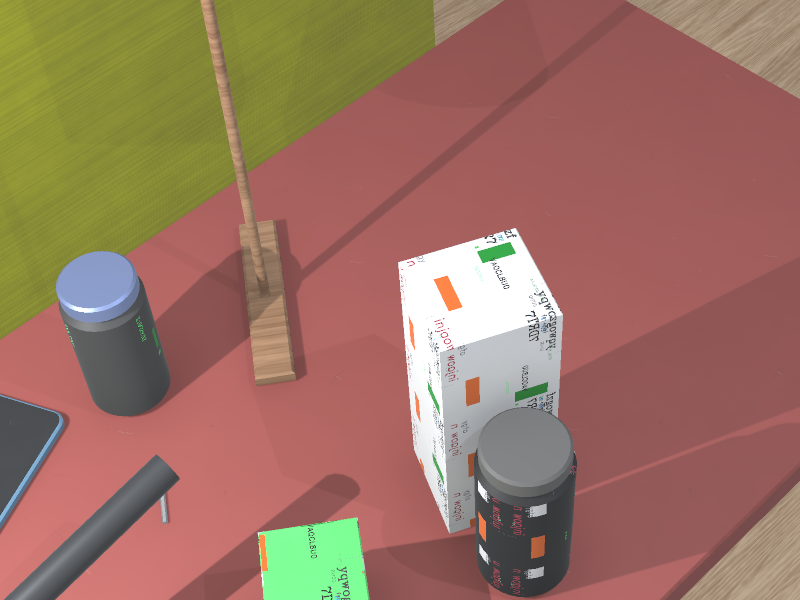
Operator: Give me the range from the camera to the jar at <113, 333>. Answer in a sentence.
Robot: I'd say 98.7 cm.
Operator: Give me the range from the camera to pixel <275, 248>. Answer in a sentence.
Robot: I'd say 115.0 cm.
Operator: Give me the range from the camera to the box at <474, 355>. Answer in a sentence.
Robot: I'd say 84.3 cm.
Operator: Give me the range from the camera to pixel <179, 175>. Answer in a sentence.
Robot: I'd say 146.6 cm.
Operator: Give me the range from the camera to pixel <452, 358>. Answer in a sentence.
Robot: I'd say 83.8 cm.
